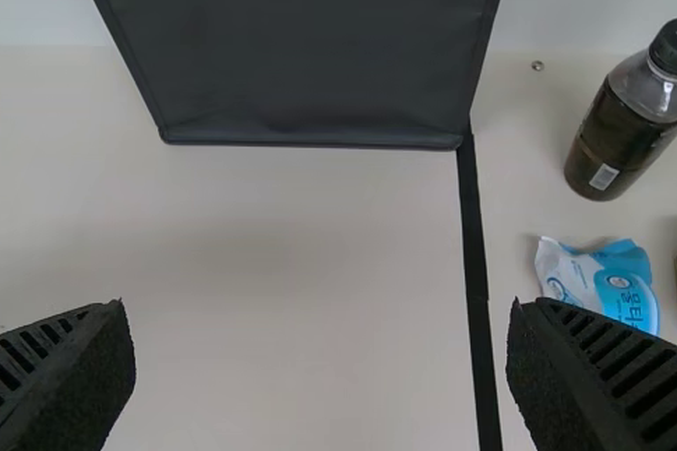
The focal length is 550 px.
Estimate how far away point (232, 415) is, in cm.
42.7
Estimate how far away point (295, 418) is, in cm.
42.6
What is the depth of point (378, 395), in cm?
43.5
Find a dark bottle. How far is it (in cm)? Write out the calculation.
Position in the image: (648, 98)
Opposite edges: (607, 78), (673, 136)
Apparent size = √((673 - 607)² + (136 - 78)²) = 88 px
Physical size ≈ 6.9 cm
Distance from the camera = focal length · physical size / apparent size = 550 · 6.9 / 88 = 43.1 cm
